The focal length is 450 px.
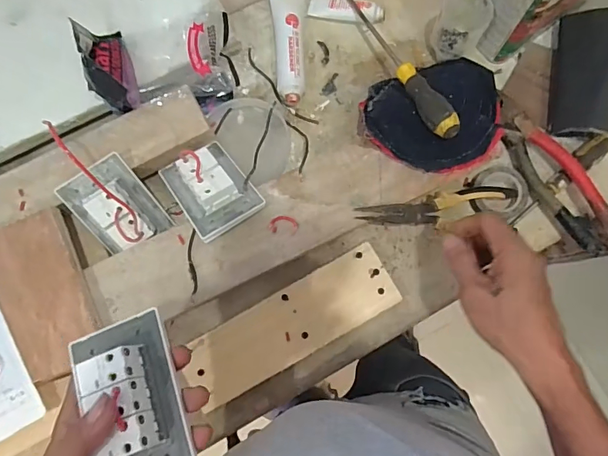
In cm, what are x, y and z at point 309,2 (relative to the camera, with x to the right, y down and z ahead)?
(0.7, -30.1, 59.4)

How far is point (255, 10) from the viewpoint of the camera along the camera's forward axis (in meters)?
0.616

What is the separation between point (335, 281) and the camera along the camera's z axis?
517 mm

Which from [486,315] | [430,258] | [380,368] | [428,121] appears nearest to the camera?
[486,315]

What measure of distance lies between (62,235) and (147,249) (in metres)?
0.088

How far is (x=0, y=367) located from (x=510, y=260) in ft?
1.645

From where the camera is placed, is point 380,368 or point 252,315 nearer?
point 252,315

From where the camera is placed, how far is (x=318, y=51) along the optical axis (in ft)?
1.944

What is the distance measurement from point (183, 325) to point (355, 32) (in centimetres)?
43.5

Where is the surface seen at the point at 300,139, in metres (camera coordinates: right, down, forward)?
(-0.004, -0.113, 0.569)

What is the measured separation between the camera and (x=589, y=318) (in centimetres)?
139.5

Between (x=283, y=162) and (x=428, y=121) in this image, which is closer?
(x=428, y=121)

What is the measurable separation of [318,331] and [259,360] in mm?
74

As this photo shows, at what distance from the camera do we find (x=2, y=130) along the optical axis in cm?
56.5

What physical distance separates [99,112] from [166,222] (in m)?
0.173

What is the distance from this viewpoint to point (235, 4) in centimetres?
58.7

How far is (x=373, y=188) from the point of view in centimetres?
50.6

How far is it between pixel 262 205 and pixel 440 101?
0.223m

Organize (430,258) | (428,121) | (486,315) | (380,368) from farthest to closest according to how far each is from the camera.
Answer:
(380,368) → (430,258) → (428,121) → (486,315)

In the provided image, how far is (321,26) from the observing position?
1.945ft

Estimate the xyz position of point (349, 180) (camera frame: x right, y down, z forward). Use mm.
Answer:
(52, -54, 509)

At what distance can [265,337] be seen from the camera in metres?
0.518

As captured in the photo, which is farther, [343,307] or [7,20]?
[7,20]
